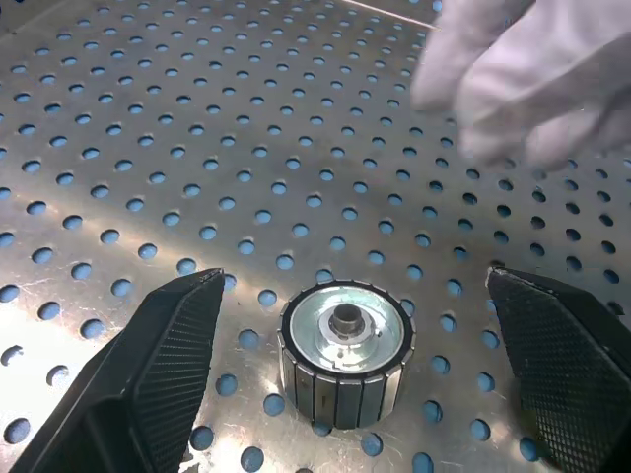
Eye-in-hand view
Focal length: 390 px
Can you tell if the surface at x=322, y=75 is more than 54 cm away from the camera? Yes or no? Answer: no
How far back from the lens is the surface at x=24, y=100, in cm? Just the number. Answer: 19.3
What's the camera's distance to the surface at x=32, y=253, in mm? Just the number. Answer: 144
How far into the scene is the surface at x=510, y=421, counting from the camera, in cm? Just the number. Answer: 13.2
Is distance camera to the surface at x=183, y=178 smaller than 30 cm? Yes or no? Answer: yes
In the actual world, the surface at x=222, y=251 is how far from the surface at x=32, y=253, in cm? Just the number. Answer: 7.0
